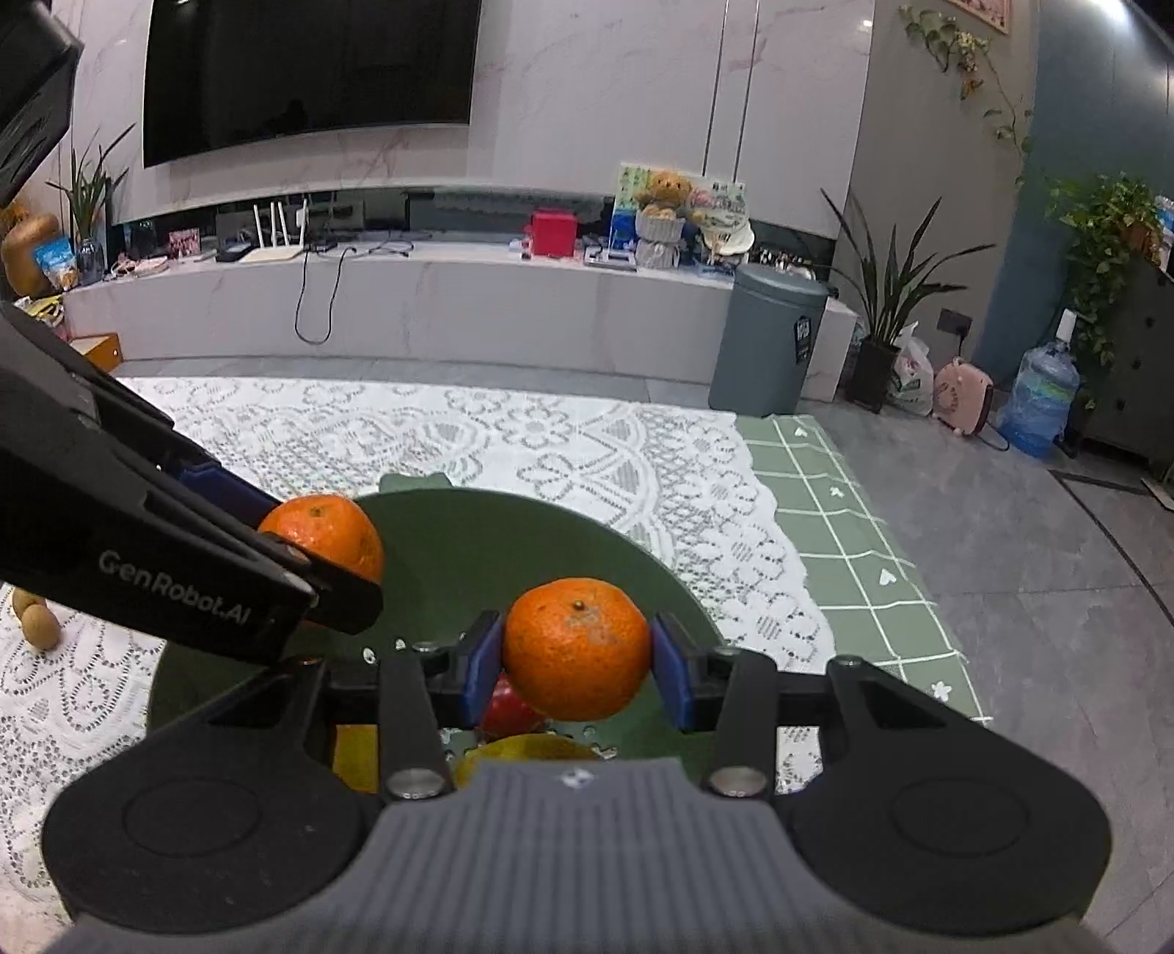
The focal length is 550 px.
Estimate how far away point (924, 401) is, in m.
1.627
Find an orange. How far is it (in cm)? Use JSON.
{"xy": [577, 647], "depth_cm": 12.2}
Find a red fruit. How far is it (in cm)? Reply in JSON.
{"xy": [507, 717], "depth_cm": 21.0}
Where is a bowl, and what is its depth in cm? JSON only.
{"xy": [467, 551], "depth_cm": 24.3}
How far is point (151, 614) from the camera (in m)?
0.070
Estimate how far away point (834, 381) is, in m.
1.589
